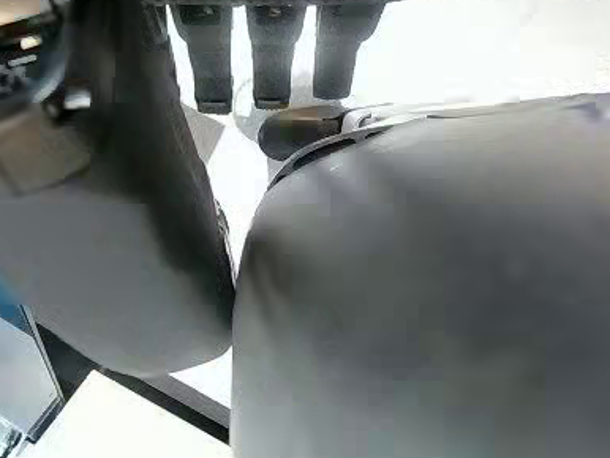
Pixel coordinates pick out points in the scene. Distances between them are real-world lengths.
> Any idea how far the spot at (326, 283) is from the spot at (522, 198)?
Measured point to point, the spot at (326, 283) and the spot at (522, 198) are 3.5 cm apart.
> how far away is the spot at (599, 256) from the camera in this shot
The spot at (599, 256) appears at a camera distance of 7.3 cm.
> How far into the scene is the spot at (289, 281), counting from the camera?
The estimated depth of the spot at (289, 281) from the camera is 8.0 cm.
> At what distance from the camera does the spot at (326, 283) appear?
The spot at (326, 283) lies at roughly 7.8 cm from the camera.
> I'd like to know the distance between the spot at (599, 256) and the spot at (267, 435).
In the real scene, the spot at (599, 256) and the spot at (267, 435) are separated by 5.3 cm, point to point.
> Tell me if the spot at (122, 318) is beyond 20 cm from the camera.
no
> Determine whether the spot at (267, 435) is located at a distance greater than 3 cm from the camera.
yes
